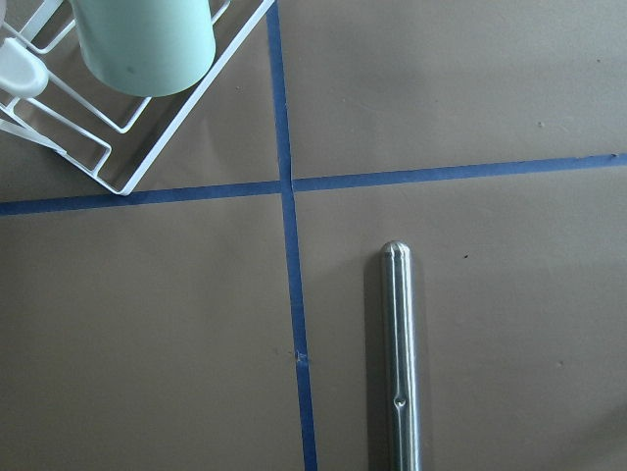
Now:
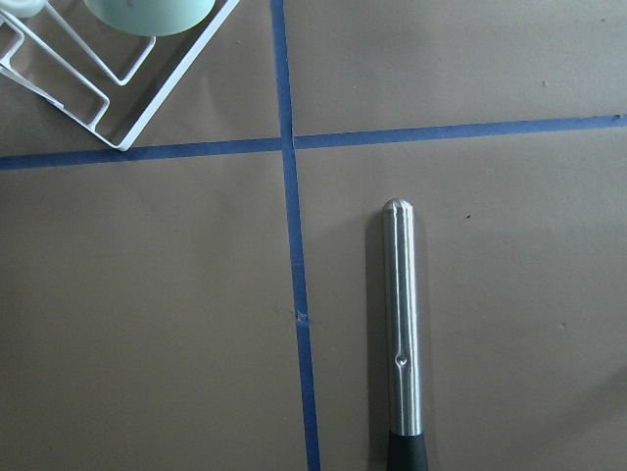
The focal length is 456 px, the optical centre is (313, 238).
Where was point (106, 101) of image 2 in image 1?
[108, 149]
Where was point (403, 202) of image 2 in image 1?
[400, 245]
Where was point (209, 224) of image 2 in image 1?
[209, 266]
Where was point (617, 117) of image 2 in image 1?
[613, 156]
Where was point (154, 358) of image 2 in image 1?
[156, 399]
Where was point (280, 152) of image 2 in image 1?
[279, 195]
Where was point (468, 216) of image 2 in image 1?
[466, 256]
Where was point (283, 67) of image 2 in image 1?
[282, 111]
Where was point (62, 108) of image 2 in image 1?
[65, 155]
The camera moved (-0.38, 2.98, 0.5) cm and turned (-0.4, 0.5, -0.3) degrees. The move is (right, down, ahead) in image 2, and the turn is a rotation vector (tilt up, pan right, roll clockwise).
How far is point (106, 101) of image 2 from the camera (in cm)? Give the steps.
Match in image 1: (108, 149)
Lens distortion: small
Without the rotation = (108, 149) rotated by (0.4, -0.5, 0.3) degrees = (103, 144)
Disparity in y = 144 - 101 = 43 px
Pixels from centre = 144 - 238 = -94 px
Depth = (focal length · move down - pixels from centre · move ahead) / disparity = (456 · 2.98 - (-94) · 0.5) / 43 = (1358.88 - (-47)) / 43 = 1405.88 / 43 = 32.7 cm
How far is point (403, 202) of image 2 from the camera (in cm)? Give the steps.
Match in image 1: (400, 245)
Lens distortion: small
Without the rotation = (400, 245) rotated by (0.4, -0.5, 0.3) degrees = (396, 242)
Disparity in y = 242 - 202 = 40 px
Pixels from centre = 242 - 238 = 4 px
Depth = (focal length · move down - pixels from centre · move ahead) / disparity = (456 · 2.98 - 4 · 0.5) / 40 = (1358.88 - 2) / 40 = 1356.88 / 40 = 33.9 cm
